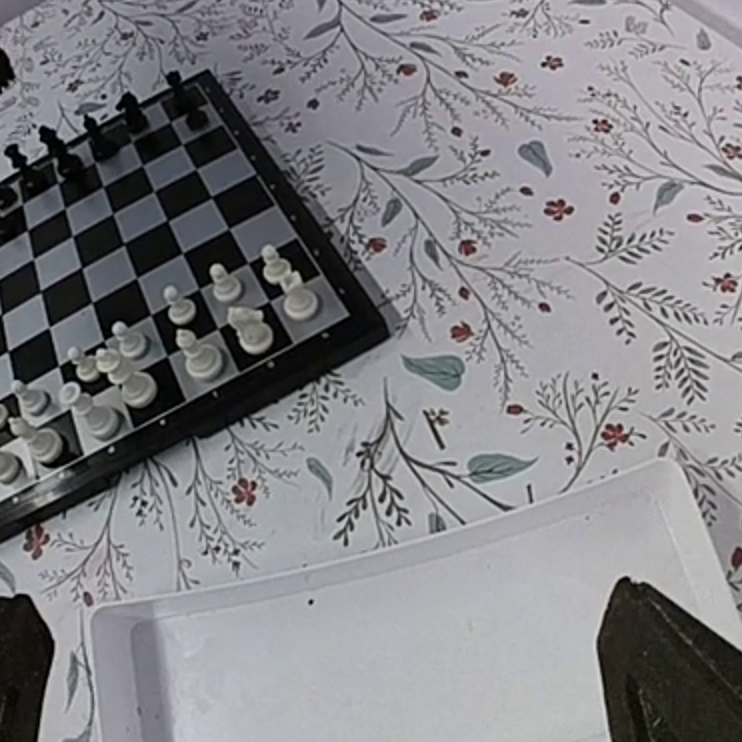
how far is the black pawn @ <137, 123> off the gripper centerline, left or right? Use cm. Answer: 12.8 cm to the left.
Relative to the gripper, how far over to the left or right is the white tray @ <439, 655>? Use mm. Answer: 54 mm to the right.
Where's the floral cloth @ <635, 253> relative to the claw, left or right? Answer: Right.
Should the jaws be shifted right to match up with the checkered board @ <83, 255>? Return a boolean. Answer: False
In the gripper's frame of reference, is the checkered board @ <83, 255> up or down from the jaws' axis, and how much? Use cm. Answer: 7.4 cm down.
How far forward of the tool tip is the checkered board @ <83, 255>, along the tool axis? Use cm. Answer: 33.3 cm.
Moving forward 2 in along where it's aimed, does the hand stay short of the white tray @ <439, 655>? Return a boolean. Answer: True
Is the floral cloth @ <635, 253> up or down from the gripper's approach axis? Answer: Down.
